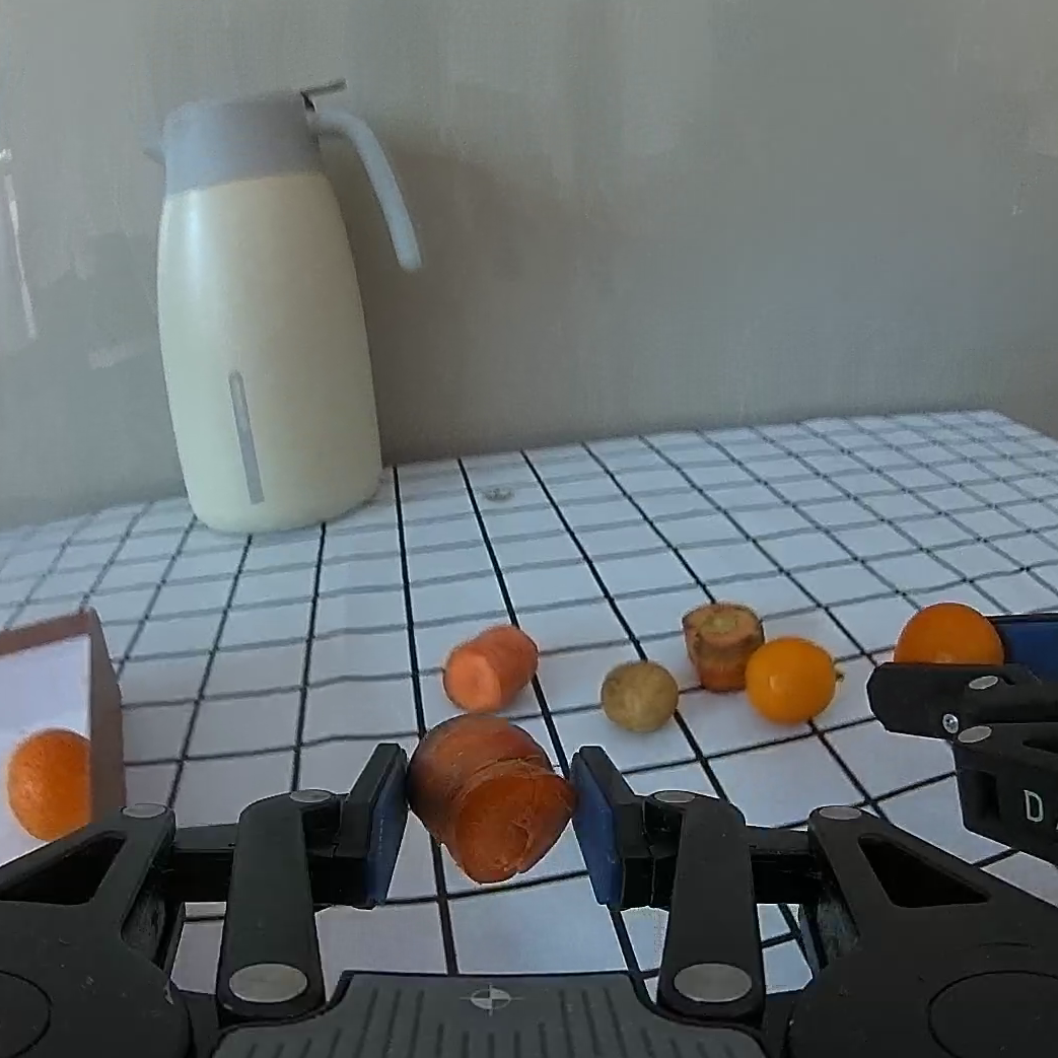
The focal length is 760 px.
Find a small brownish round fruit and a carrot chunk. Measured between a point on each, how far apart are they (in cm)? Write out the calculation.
Small brownish round fruit: at (637, 696), depth ≈ 25.8 cm
Carrot chunk: at (492, 810), depth ≈ 13.1 cm
Difference across the image ≈ 5.0 cm
Depth difference = 25.8 − 13.1 = 12.7 cm
Distance = √(difference across the image² + depth difference²) = √(5.0² + 12.7²) = 13.6 cm
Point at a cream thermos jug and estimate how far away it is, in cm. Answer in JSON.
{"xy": [264, 308], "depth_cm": 39.4}
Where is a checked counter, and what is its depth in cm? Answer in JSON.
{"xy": [846, 531], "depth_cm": 40.1}
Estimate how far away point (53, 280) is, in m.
0.462
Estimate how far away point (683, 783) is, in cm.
24.1
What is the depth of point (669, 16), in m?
0.441
